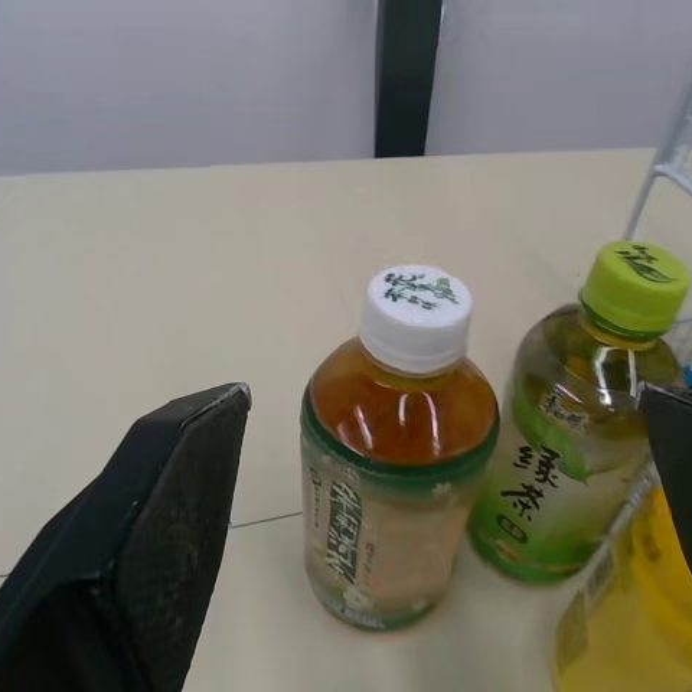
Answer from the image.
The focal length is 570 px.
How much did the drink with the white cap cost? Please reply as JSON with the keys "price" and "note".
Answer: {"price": null, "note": "The photo doesn't show what the drink cost, so I can't tell."}
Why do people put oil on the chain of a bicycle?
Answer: Oil reduces friction and helps prevent rust, so the chain runs smoothly and lasts longer.
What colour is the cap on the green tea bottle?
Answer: The cap is a bright yellowish green.
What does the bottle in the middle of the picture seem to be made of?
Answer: Clear plastic
Tell me how wide the brown-tea bottle at <398, 447> is. A rough figure will do.
Answer: 6 cm
